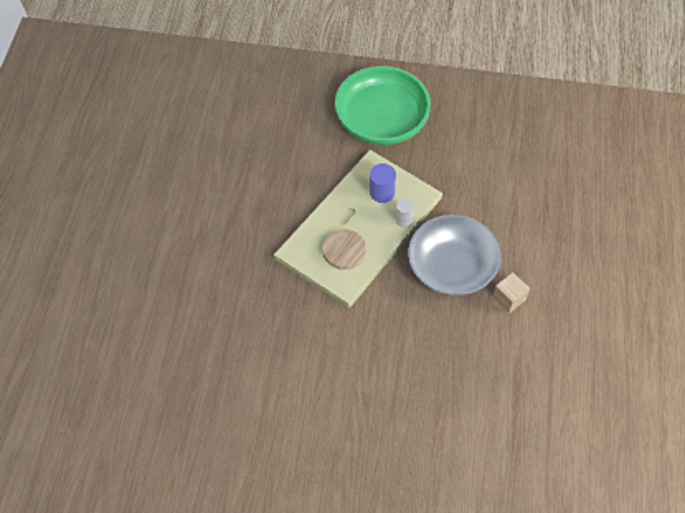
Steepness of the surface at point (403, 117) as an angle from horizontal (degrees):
0
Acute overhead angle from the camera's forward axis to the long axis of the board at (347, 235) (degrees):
39
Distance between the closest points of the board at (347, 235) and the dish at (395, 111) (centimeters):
0.9
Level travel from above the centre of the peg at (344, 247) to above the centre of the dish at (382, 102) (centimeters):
23.2
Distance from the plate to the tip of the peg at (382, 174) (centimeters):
4.0
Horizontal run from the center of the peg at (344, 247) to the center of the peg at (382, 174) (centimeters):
10.1
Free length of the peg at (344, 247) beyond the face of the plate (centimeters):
0.9
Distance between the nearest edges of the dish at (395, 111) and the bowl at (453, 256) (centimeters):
13.4
